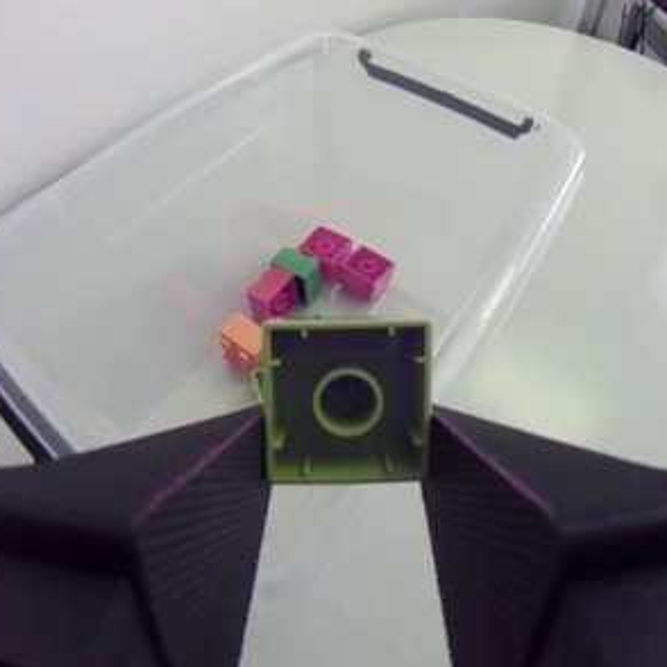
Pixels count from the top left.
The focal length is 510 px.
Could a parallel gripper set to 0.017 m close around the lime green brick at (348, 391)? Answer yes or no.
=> No.
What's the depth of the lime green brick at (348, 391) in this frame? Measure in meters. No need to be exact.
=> 0.10 m.
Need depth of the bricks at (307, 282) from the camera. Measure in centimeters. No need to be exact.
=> 37 cm.
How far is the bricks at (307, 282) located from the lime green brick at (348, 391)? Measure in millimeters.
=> 268 mm.
